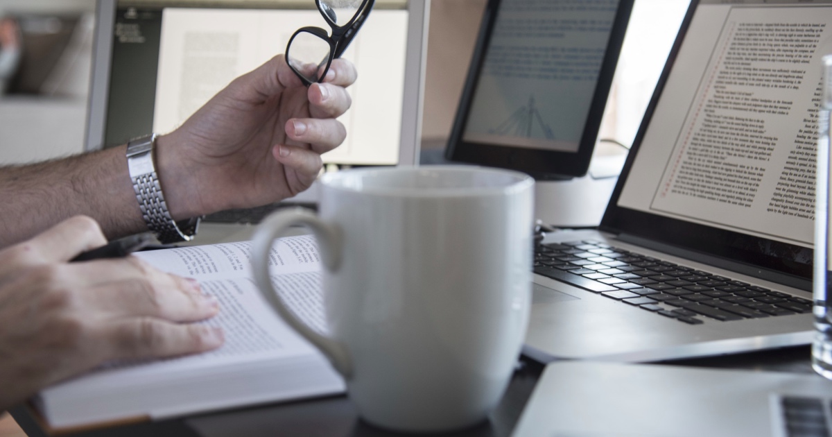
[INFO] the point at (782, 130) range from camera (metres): 0.657
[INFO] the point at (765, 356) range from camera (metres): 0.528
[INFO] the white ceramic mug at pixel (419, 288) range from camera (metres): 0.438
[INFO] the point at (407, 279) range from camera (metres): 0.438
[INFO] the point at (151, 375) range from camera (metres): 0.467
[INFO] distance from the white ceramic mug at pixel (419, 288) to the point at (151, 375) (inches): 4.8
